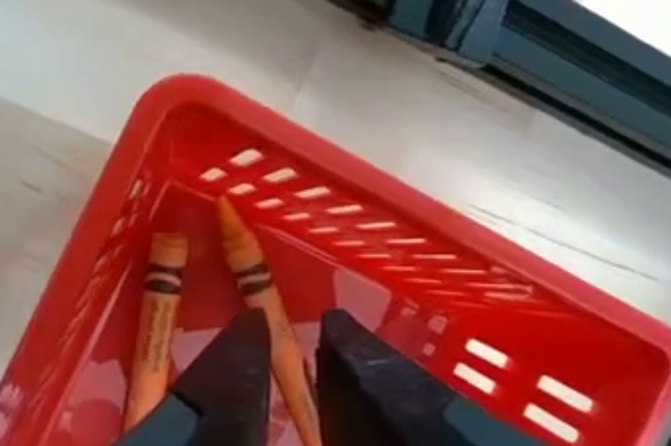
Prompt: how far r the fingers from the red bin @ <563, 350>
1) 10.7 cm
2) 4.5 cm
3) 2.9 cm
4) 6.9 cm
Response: 4)

